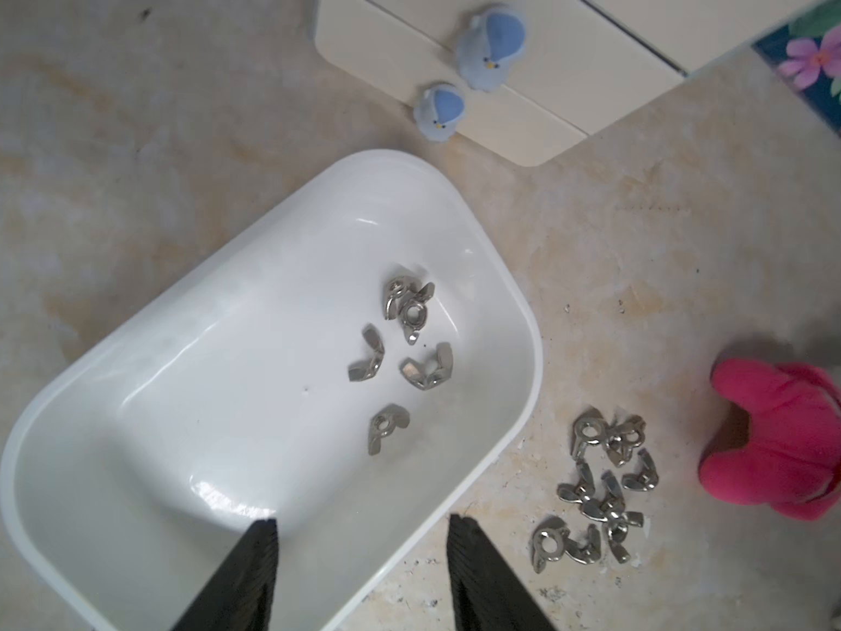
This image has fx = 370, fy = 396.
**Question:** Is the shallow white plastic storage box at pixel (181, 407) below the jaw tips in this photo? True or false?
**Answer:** False.

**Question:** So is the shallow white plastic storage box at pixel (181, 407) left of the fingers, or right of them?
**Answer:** left

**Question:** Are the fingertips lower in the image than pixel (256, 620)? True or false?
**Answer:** False.

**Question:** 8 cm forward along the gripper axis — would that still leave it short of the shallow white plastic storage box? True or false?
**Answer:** True.

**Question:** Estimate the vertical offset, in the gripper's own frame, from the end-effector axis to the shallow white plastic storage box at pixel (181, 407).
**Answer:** 4.7 cm down.

